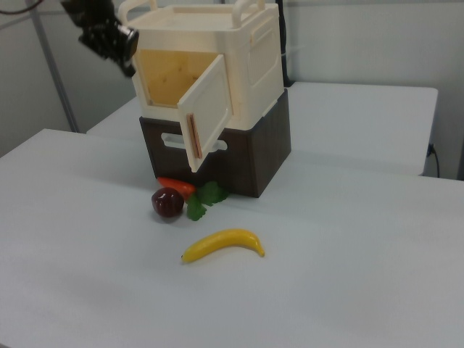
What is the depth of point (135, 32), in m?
0.747
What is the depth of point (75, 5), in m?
0.690
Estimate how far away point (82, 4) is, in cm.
69.1
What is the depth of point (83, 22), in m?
0.713
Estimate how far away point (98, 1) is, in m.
0.700
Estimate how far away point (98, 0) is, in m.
0.700
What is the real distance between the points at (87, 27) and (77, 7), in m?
0.035
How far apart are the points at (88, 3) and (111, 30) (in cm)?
5.9
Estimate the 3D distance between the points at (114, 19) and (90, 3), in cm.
4.8
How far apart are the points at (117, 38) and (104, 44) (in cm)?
3.6
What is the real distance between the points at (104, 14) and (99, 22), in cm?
1.5
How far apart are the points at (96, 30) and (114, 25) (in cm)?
4.6
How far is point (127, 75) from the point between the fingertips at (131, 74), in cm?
1.3
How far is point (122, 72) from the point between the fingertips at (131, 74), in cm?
1.9
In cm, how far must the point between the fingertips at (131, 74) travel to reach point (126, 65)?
3.0
